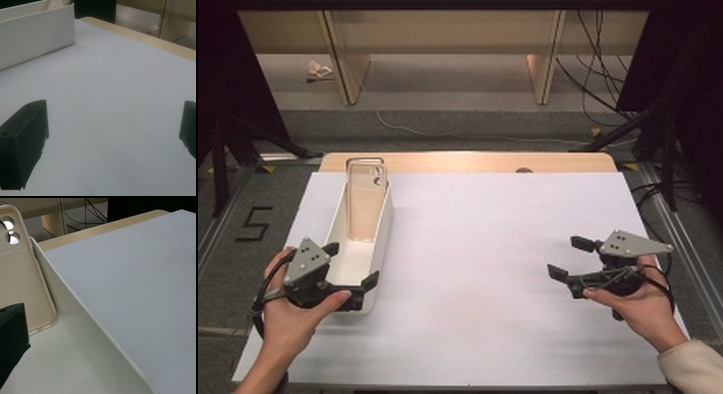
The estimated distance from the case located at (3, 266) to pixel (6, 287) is 1.1 inches.
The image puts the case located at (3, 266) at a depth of 9.7 inches.
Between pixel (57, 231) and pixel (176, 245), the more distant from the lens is pixel (57, 231).
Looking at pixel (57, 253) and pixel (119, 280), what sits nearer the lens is pixel (119, 280).
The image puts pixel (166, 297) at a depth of 11.9 inches.
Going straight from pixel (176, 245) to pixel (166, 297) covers 7.7 inches.
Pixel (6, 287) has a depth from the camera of 9.8 inches.
